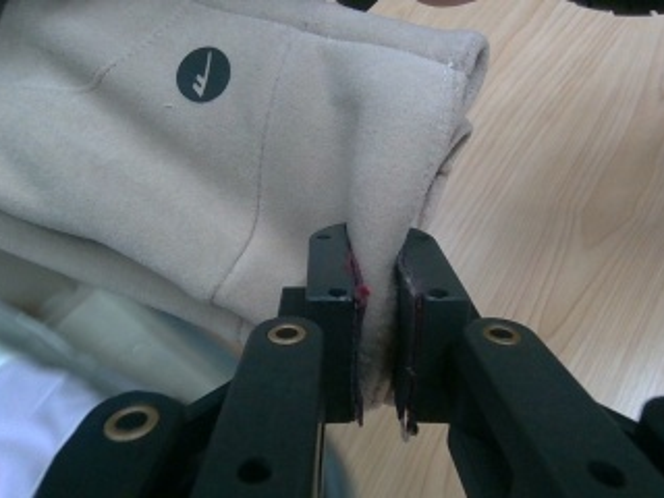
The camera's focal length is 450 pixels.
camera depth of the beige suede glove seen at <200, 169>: 0.127 m
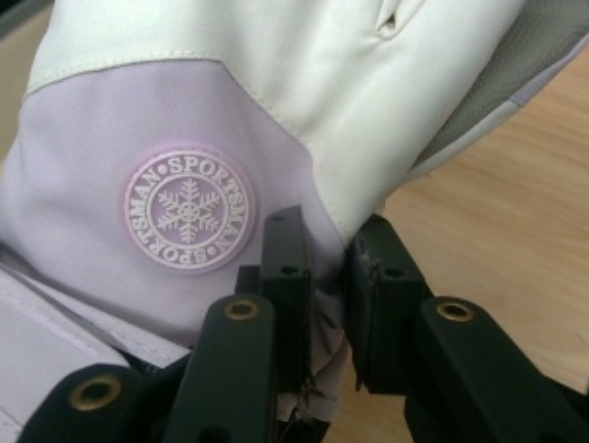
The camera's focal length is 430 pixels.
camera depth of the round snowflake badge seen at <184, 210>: 0.090 m
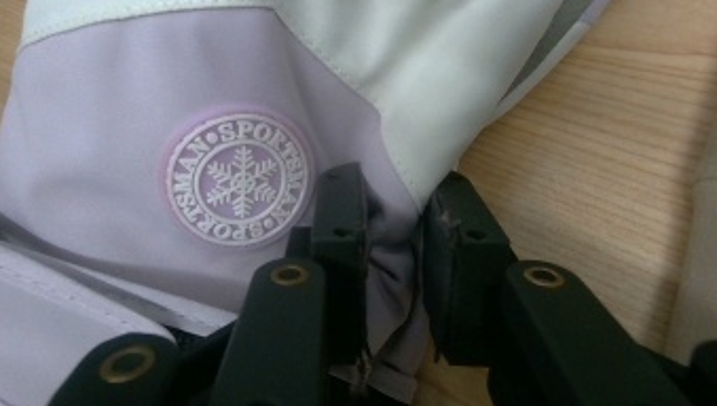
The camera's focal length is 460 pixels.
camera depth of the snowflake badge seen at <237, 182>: 0.087 m
